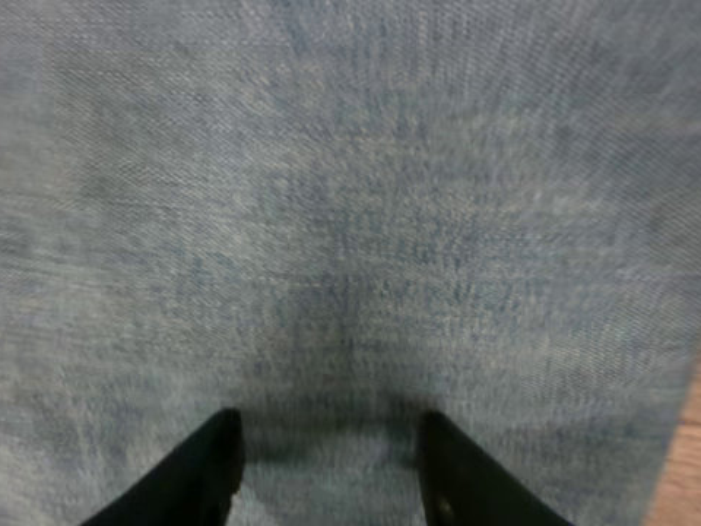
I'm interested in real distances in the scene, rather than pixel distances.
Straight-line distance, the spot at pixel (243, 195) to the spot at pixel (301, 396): 0.048 metres.
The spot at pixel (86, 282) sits 0.106 metres from the camera.
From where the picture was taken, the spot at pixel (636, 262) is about 0.094 metres away.
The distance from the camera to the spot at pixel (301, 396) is 0.110 metres.
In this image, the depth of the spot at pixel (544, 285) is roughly 0.097 metres.
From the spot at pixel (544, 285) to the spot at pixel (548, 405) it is 0.029 metres.
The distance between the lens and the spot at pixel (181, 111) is 0.092 metres.
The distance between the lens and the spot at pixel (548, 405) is 0.106 metres.
